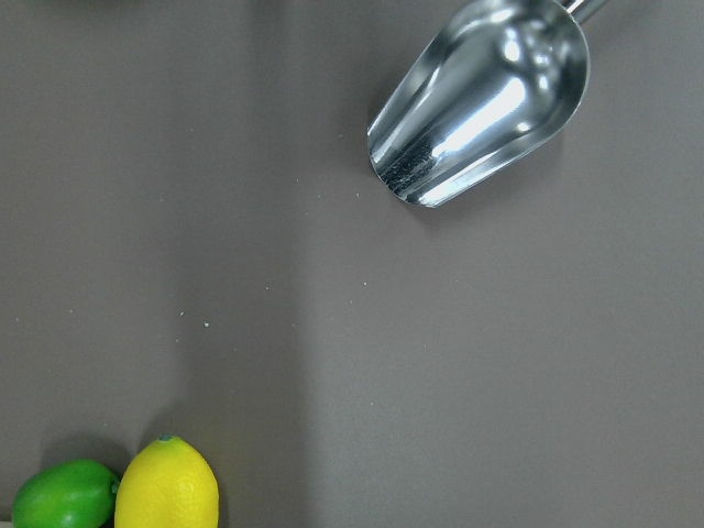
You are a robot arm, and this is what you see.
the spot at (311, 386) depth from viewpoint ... 36.5 centimetres.
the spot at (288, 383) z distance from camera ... 36.5 centimetres.
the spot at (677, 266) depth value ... 35.0 centimetres.
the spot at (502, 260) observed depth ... 35.5 centimetres.
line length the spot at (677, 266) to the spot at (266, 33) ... 32.6 centimetres.
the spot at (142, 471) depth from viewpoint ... 32.5 centimetres.
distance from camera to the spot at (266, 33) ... 35.4 centimetres.
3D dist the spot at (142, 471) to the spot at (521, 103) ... 33.8 centimetres.
